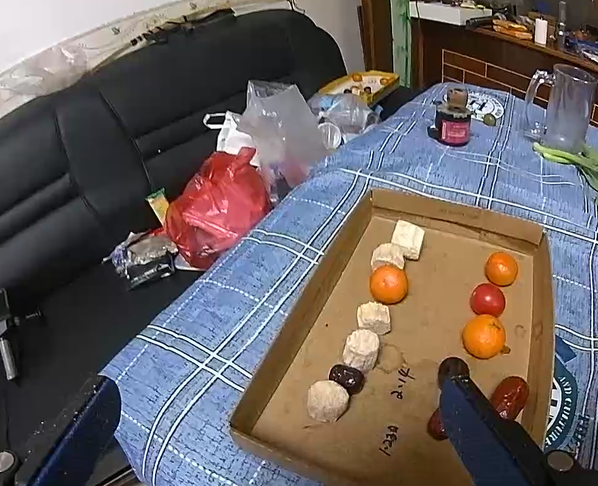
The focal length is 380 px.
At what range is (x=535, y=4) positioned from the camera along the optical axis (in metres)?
0.93

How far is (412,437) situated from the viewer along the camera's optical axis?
0.775 feet

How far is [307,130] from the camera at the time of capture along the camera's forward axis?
893 mm

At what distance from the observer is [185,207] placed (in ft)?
2.52

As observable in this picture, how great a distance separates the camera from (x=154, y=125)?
1.01 meters

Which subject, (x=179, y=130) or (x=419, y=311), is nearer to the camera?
(x=419, y=311)

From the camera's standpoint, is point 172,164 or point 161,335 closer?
point 161,335

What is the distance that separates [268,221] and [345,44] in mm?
1486

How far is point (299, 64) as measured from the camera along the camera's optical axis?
1263 millimetres

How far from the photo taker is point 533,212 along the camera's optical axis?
1.265ft

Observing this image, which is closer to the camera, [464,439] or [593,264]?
[464,439]

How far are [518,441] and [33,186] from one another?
1.10 meters

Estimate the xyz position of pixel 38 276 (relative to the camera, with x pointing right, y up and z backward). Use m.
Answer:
(-0.700, -0.081, -0.852)

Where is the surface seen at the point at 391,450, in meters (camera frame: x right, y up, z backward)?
(0.066, -0.143, -0.231)

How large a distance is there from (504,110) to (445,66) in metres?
0.69

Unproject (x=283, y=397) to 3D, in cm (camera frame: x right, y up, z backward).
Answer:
(-1.1, -11.6, -27.1)

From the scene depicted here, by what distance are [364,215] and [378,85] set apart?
1057 millimetres

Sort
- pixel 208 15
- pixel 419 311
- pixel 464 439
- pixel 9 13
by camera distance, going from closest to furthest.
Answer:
pixel 464 439 < pixel 419 311 < pixel 9 13 < pixel 208 15

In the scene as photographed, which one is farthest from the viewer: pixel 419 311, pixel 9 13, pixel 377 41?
pixel 377 41

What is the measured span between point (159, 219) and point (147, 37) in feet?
2.09

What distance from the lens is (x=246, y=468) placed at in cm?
22.8

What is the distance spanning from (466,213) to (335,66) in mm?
1189

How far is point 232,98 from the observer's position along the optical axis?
3.737 ft
